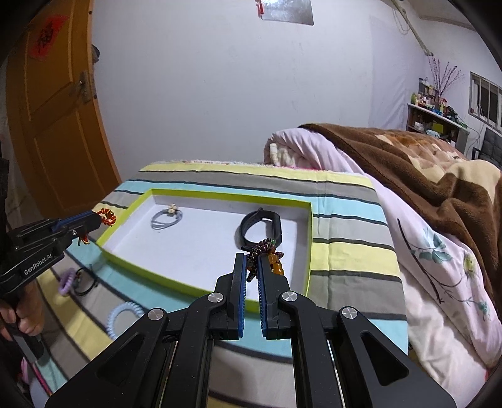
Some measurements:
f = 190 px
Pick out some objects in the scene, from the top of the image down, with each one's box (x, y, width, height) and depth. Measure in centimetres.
1. white tray: [97, 190, 215, 122], 23.3 cm
2. black hair tie: [239, 208, 43, 44], 26.2 cm
3. light blue coil hair tie: [106, 302, 38, 39], 17.0 cm

